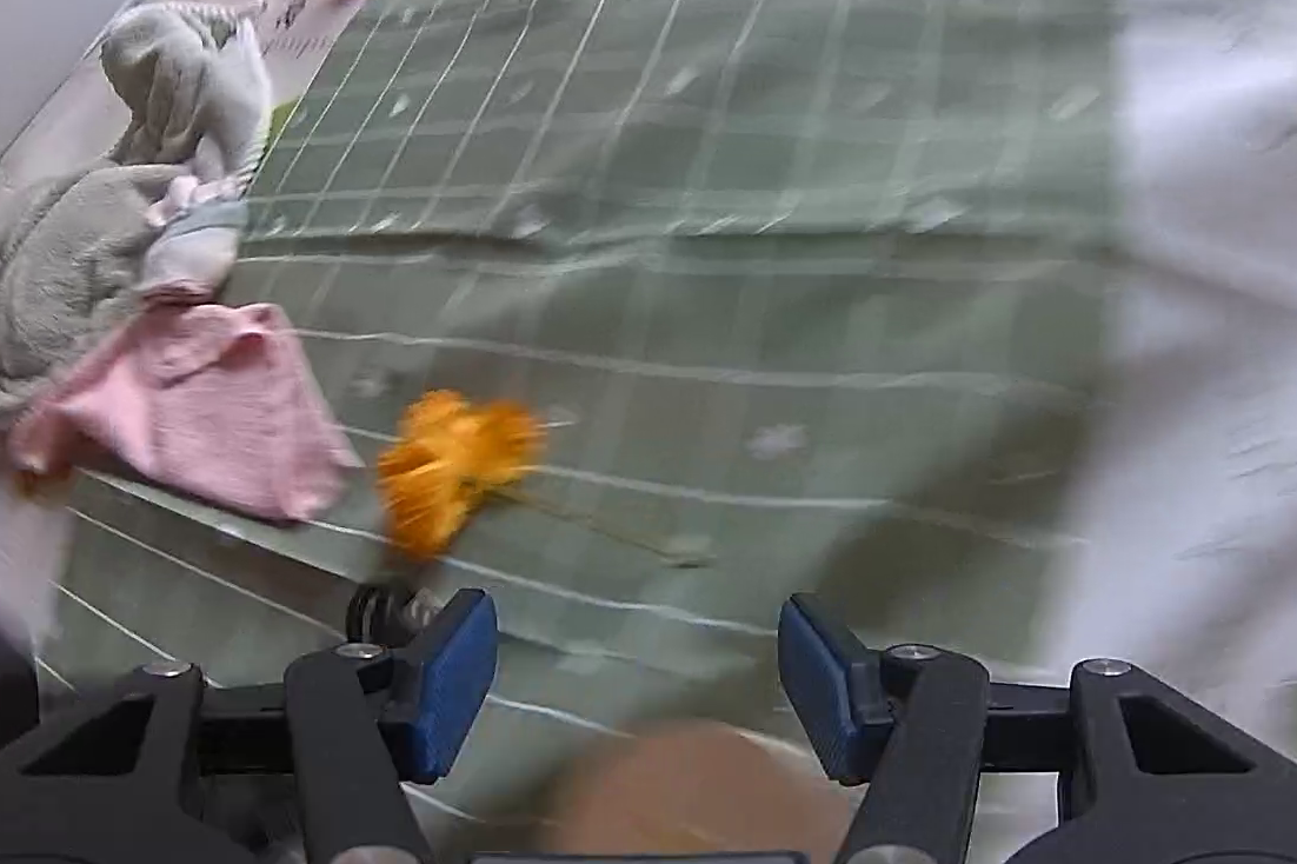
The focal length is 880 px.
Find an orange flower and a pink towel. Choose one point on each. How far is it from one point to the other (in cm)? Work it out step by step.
Orange flower: at (456, 450), depth ≈ 35.5 cm
Pink towel: at (207, 397), depth ≈ 45.0 cm
Gap in the image plane ≈ 16.6 cm
Depth gap = 45.0 − 35.5 = 9.5 cm
Distance = √(gap in the image plane² + depth gap²) = √(16.6² + 9.5²) = 19.1 cm
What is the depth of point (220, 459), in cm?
42.4
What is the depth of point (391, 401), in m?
0.403
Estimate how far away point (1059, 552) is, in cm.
27.4
